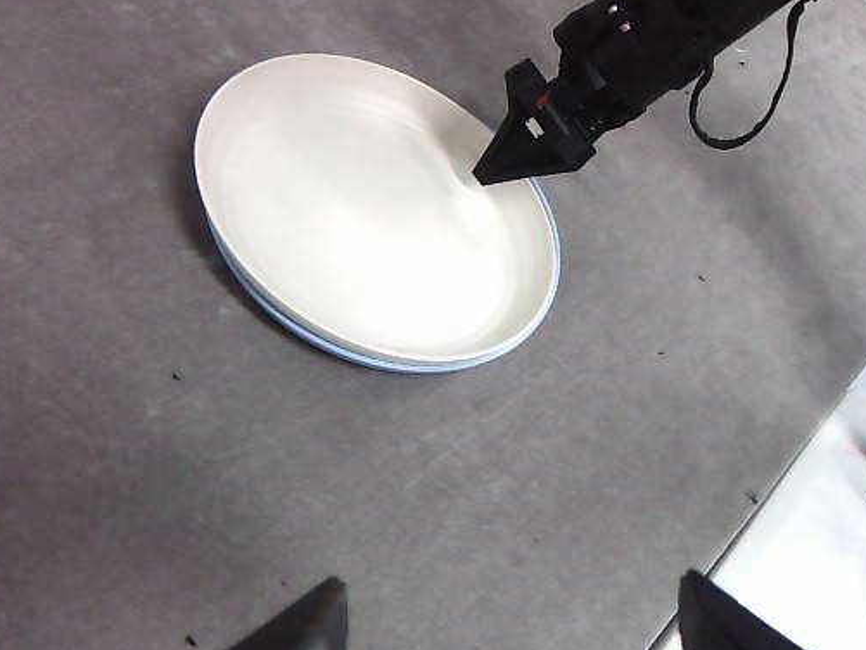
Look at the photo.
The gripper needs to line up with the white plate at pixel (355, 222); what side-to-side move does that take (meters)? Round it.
left: 0.09
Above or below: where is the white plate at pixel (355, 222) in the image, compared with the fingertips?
above
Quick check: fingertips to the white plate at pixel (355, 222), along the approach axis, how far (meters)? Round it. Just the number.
0.35
